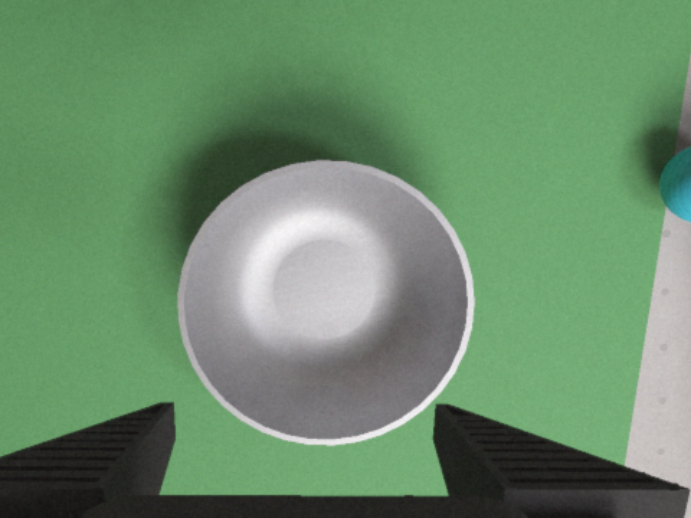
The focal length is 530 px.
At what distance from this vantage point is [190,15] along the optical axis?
0.840 feet

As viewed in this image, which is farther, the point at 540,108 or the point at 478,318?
the point at 478,318

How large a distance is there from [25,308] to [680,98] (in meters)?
0.359

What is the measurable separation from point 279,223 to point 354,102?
0.235 ft

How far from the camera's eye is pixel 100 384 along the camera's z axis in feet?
0.956

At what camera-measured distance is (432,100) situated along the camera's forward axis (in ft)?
0.893

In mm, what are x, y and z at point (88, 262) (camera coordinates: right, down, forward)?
(-137, 2, 277)

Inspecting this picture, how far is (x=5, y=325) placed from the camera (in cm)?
28.1

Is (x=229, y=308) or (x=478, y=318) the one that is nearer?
(x=229, y=308)

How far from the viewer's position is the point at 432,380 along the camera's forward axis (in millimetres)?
265

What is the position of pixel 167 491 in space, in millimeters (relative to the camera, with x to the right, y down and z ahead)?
(-104, 136, 307)

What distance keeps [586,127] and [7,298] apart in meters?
0.317

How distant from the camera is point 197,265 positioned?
0.249 meters

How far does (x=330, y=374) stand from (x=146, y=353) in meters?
0.102

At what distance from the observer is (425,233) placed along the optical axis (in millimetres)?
262

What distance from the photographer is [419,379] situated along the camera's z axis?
272mm

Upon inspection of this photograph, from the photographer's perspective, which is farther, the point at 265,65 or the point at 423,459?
the point at 423,459
